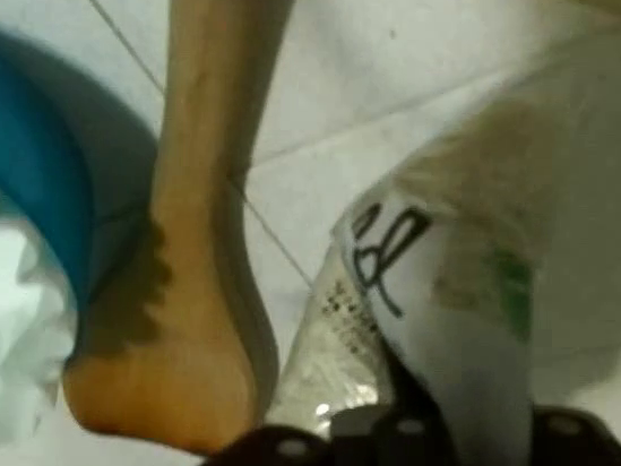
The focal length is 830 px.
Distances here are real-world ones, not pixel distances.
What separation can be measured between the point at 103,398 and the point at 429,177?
0.184 m

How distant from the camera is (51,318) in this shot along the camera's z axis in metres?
0.193

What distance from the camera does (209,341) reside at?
25.9 cm

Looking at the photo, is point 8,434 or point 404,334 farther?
point 8,434

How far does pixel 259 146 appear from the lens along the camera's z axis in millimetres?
221

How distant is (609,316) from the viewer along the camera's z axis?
25.2 cm

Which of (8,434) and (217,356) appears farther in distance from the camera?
(217,356)

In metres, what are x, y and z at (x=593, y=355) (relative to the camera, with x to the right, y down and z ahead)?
(0.090, 0.039, 0.265)

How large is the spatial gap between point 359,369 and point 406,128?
0.069 meters

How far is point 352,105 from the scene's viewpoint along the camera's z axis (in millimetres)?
209

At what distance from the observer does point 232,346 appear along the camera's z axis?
10.25 inches

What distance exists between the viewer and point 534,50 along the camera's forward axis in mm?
193

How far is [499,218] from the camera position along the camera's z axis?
154 millimetres

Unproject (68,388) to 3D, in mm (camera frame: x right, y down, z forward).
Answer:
(-88, 56, 294)

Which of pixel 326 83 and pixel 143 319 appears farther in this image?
pixel 143 319

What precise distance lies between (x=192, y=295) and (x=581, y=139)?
0.374 feet

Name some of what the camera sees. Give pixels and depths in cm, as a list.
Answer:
- plastic packet (457, 262): 15.2 cm
